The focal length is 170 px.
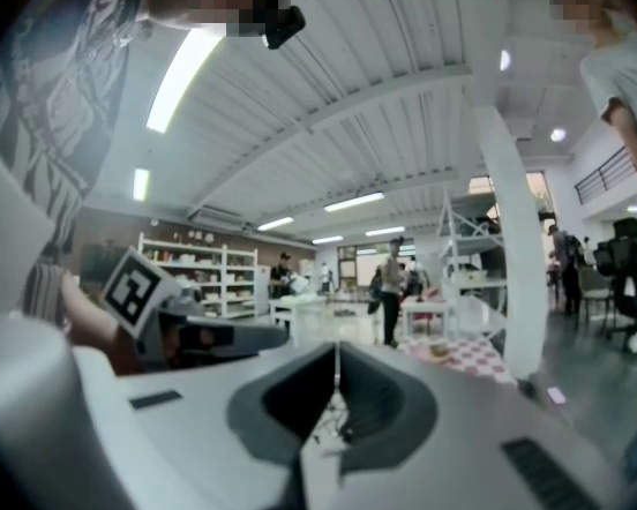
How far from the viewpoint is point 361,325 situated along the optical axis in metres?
3.62

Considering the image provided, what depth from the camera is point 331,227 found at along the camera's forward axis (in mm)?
5603

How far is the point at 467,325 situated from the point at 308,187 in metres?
3.37

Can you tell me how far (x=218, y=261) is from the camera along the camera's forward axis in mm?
4215

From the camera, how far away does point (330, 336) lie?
3103 mm

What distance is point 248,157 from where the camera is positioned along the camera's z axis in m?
2.21

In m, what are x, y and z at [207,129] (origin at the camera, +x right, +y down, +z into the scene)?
(-1.444, -1.570, 1.731)

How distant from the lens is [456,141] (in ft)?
5.58

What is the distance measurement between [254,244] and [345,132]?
14.657 ft

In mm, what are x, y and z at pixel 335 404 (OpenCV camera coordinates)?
(115, 1281, 1195)

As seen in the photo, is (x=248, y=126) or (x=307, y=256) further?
(x=307, y=256)

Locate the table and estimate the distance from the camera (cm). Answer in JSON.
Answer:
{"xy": [462, 354], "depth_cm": 71.0}

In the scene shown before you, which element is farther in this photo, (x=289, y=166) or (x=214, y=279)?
(x=214, y=279)

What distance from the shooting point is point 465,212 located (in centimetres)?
164.3

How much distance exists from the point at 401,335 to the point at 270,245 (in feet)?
15.54

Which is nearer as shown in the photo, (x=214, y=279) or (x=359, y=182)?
(x=359, y=182)

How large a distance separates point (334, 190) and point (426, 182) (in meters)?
1.81

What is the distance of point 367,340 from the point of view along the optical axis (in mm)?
2728
